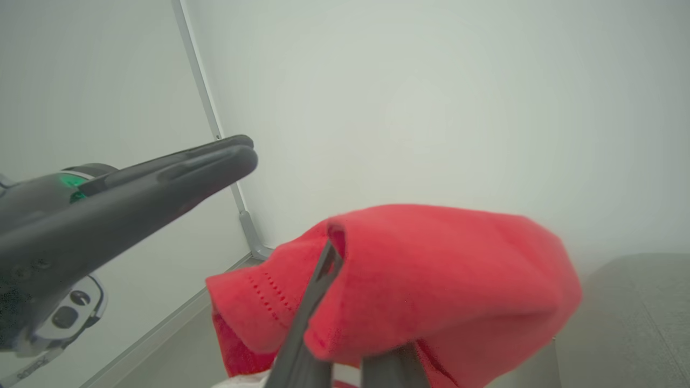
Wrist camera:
> Which object has the greater depth, point (120, 70) or point (627, 224)? Answer in JSON.
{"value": "point (120, 70)"}
> Quick one: depth of point (404, 126)? (Unit: cm) Answer in JSON.
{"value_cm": 61.0}
> What's the depth of point (627, 263) in this frame? (Unit: cm) Answer in JSON.
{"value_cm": 39.2}
> In this picture, how far from the camera is point (519, 167)? (Unit: cm) Answer in JSON.
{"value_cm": 54.3}
> Please tell me the depth of point (157, 61) as seen from the camera. (Unit: cm) Answer in JSON.
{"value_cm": 67.8}
